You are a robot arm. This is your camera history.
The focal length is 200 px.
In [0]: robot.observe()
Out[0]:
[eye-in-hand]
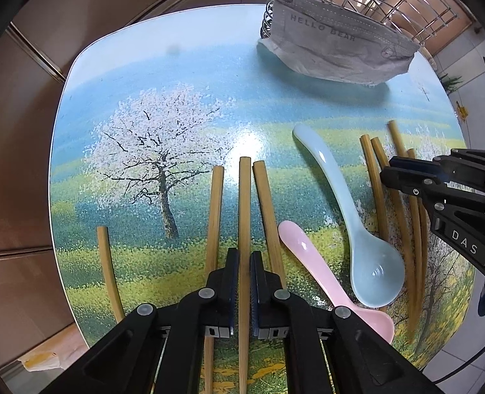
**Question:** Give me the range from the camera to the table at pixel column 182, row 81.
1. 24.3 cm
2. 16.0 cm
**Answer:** 2

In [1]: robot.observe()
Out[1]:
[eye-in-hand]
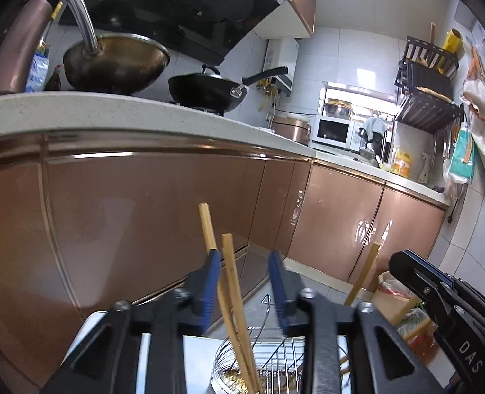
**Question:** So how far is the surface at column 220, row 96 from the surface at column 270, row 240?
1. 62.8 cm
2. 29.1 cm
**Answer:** 1

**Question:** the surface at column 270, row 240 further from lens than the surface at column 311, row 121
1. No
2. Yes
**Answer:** 1

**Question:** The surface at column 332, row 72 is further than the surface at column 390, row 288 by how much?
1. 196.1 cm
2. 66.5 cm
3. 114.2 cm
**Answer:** 2

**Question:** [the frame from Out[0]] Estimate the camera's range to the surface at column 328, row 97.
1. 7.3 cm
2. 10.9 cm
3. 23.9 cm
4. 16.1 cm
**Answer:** 4

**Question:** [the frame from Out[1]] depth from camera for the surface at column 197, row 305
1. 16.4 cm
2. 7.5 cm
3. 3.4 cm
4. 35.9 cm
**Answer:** 2

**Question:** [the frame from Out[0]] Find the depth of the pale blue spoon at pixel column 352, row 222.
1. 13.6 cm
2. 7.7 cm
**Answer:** 1

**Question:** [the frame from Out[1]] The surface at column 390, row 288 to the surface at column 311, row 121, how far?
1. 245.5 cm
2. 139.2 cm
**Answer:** 2

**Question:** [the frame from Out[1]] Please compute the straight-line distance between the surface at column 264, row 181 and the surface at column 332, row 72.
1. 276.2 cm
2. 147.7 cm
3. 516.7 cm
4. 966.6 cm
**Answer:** 2

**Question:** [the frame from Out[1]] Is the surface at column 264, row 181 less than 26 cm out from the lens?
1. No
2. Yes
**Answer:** 1

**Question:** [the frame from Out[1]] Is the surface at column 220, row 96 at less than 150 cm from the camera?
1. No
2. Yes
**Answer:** 2

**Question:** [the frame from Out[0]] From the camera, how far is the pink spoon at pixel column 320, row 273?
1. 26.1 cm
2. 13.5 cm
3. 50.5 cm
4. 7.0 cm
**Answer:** 2

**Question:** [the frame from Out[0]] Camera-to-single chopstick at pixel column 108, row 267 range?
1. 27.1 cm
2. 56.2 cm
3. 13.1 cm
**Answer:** 3

